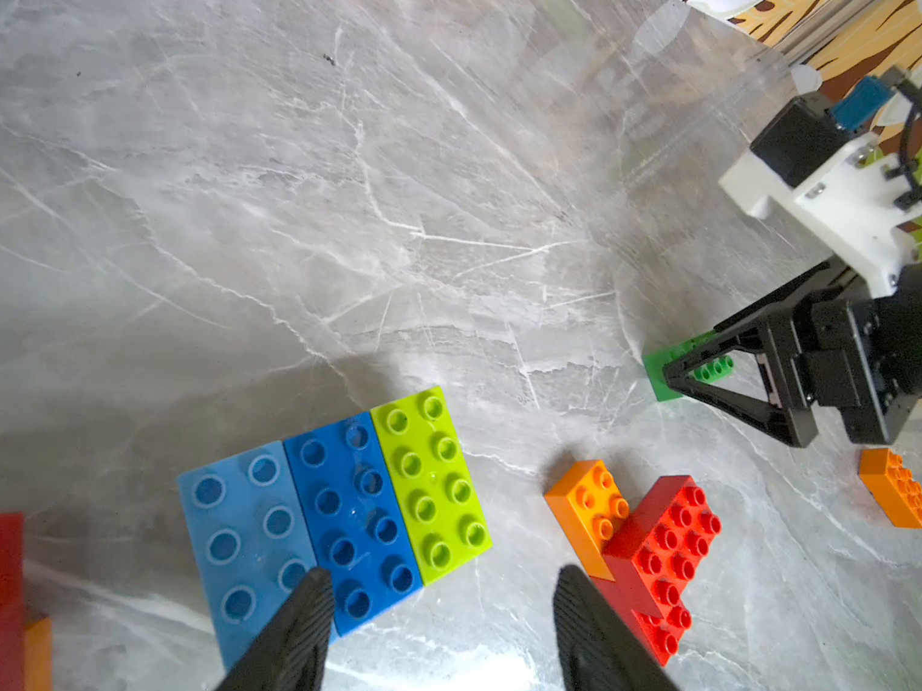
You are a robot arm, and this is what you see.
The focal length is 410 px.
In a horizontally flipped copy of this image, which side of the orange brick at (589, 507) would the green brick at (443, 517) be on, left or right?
right
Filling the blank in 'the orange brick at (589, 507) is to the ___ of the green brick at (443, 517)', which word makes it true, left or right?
right
